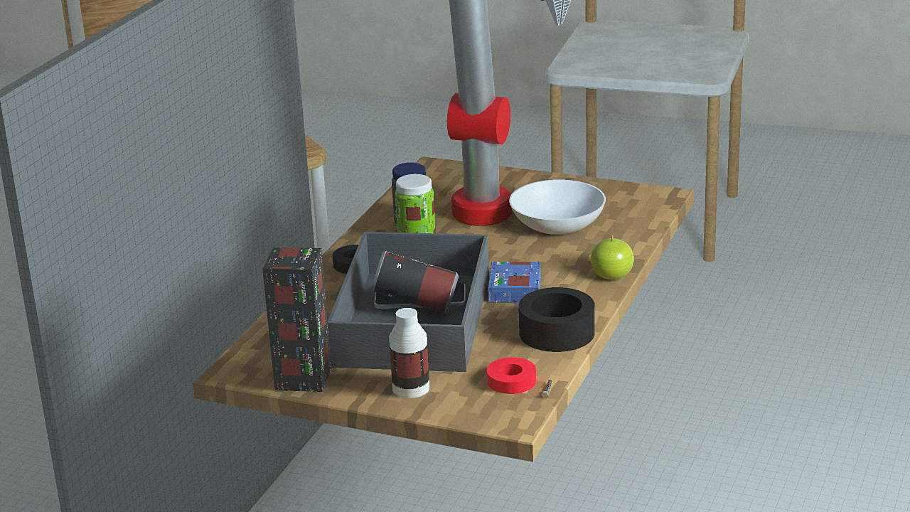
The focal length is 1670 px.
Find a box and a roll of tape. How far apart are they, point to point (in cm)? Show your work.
Box: pixel (297, 318), depth ~ 234.0 cm
Roll of tape: pixel (557, 319), depth ~ 245.4 cm
Difference in the image plane ~ 37.0 cm
Depth difference = 245.4 - 234.0 = 11.4 cm
Total distance = sqrt(difference in the image plane**2 + depth difference**2) = sqrt(37.0**2 + 11.4**2) = 38.7 cm
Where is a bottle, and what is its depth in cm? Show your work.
Position in the image: (409, 355)
Opposite edges: (406, 308), (411, 397)
Apparent size = sqrt((411 - 406)**2 + (397 - 308)**2) = 89 px
True size ~ 13.1 cm
Depth = focal length * true size / apparent size = 1670 * 13.1 / 89 = 245.8 cm
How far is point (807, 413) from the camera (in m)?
3.454
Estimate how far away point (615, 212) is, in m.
2.885
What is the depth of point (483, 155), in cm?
281.8
